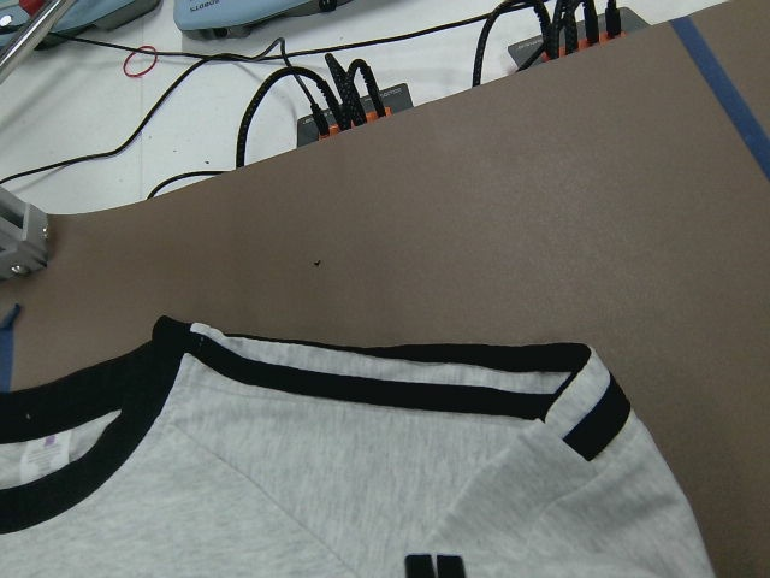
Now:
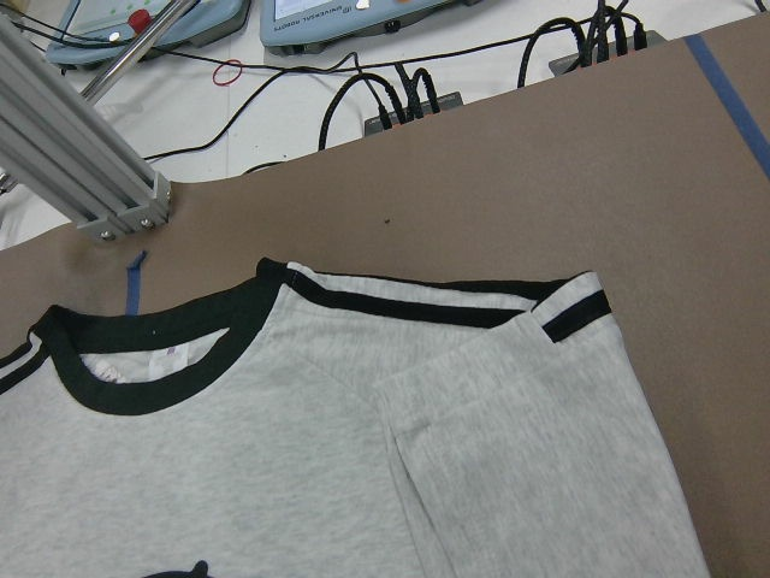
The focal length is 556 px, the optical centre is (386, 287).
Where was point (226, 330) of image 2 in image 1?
[118, 414]
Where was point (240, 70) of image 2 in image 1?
[154, 58]
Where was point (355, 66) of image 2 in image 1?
[283, 56]
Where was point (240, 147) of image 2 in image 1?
[155, 152]
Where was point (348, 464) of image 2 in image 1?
out of view
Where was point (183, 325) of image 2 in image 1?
[64, 406]
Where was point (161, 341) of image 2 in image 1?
[37, 428]
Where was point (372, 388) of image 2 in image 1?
[300, 495]
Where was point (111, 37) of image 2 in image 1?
[2, 22]
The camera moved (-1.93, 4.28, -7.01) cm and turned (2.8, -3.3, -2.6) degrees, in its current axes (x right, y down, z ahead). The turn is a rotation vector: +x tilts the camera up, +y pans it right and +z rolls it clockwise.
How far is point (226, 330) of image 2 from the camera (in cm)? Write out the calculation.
Match in image 1: (118, 414)
Lens distortion: small
With the camera's turn undone = (118, 414) rotated by (-2.8, 3.3, 2.6) degrees = (148, 428)
Shift in y = 428 − 330 = 98 px
Pixels from centre = 428 − 287 = 141 px
Depth = (focal length × move down − pixels from centre × move ahead) ÷ shift = (556 × 4.28 − 141 × (-7.01)) ÷ 98 = (2379.68 − (-988.41)) ÷ 98 = 3368.09 ÷ 98 = 34.4 cm
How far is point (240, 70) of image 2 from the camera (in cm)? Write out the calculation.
Match in image 1: (154, 58)
Lens distortion: small
With the camera's turn undone = (154, 58) rotated by (-2.8, 3.3, 2.6) degrees = (204, 85)
Shift in x = 204 − 240 = -36 px
Pixels from centre = 204 − 386 = -182 px
Depth = (focal length × move right − pixels from centre × move ahead) ÷ shift = (556 × (-1.93) − (-182) × (-7.01)) ÷ (-36) = (-1073.08 − 1275.82) ÷ (-36) = -2348.9 ÷ (-36) = 65.2 cm
